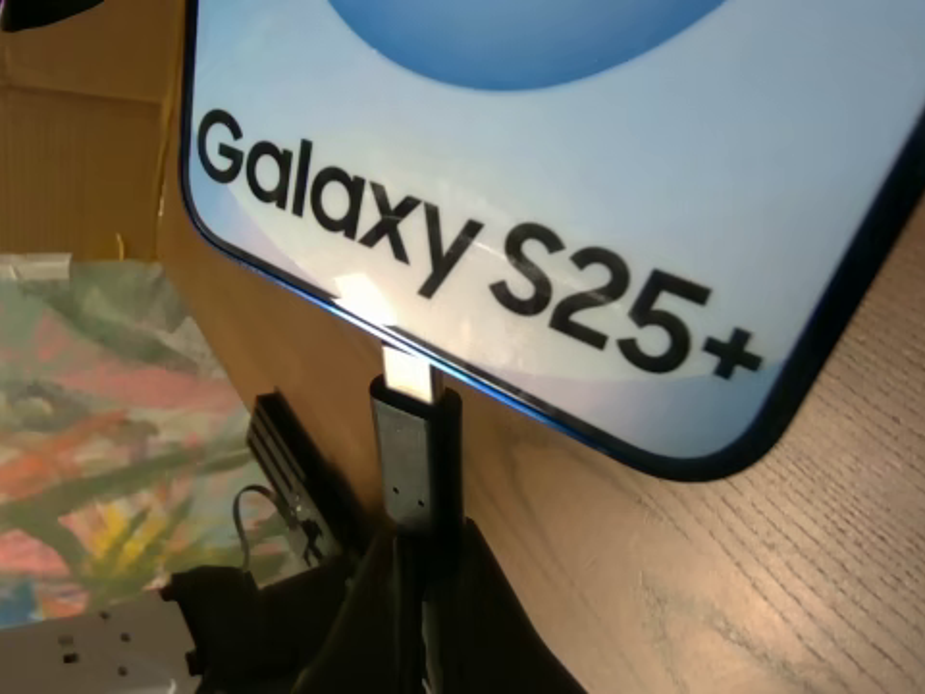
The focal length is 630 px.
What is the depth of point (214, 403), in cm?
108.9
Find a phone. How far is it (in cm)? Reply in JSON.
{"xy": [586, 189], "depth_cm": 5.4}
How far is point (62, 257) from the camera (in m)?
0.778
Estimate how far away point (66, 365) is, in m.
0.884
